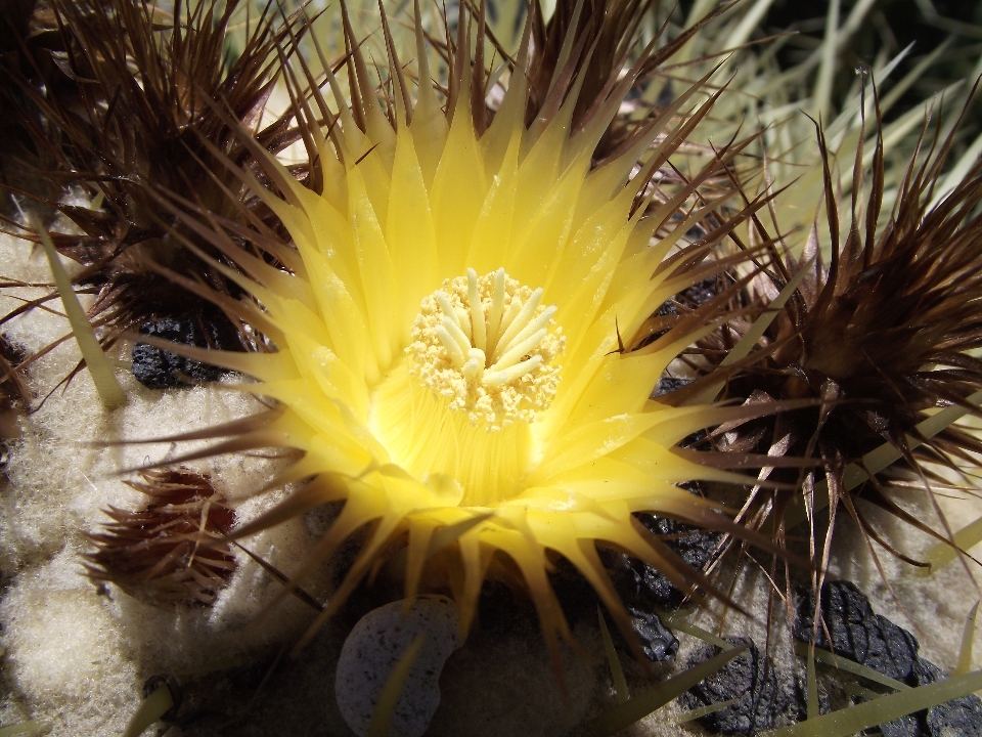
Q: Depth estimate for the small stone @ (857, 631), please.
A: 0.103 m, roughly.
